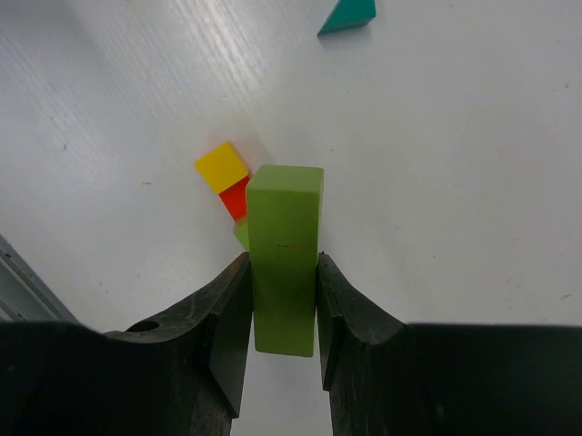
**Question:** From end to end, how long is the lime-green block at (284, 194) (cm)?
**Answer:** 7.5 cm

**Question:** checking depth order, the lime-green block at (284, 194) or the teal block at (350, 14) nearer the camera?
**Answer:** the lime-green block

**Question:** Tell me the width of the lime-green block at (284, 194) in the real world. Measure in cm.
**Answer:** 2.3 cm

